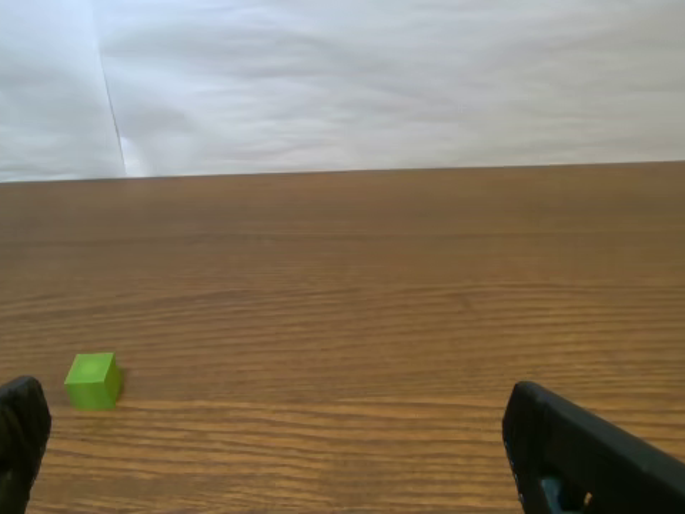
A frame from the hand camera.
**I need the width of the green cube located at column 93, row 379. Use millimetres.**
~35 mm.

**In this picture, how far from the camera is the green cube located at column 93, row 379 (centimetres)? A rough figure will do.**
~31 cm.

